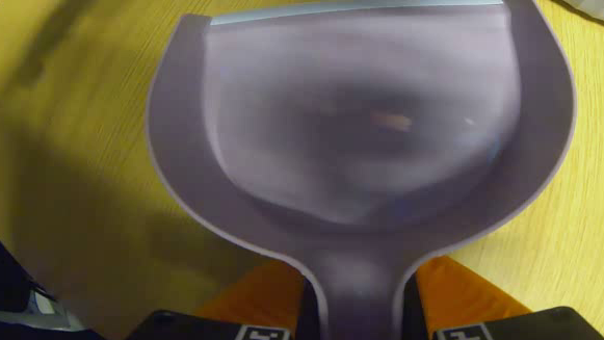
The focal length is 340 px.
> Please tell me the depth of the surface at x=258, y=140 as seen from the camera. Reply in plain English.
17.0 centimetres.
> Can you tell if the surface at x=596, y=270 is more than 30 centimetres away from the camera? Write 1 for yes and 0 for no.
0
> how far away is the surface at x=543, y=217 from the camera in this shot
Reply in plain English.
Looks like 14.1 centimetres.
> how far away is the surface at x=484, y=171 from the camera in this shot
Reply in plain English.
Roughly 14.1 centimetres.
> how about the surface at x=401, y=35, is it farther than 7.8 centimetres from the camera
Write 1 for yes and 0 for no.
1
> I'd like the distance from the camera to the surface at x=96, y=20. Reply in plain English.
Estimated at 25.2 centimetres.
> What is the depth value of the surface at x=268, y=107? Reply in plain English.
The depth is 17.0 centimetres.
